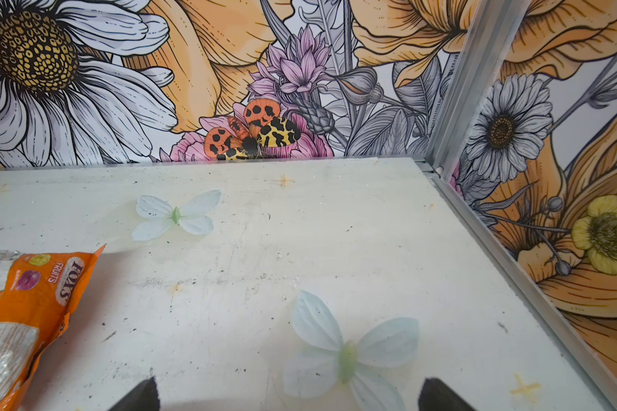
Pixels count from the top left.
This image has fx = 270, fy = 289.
**Is the pale butterfly decal @ (340,361) inside a full-height crop that spans from the image's right edge to the gripper?
Options: no | yes**
yes

**Would a rule saying the gripper must be to the right of the pale butterfly decal @ (340,361), in the camera's view, be satisfied?
Options: yes | no**
no

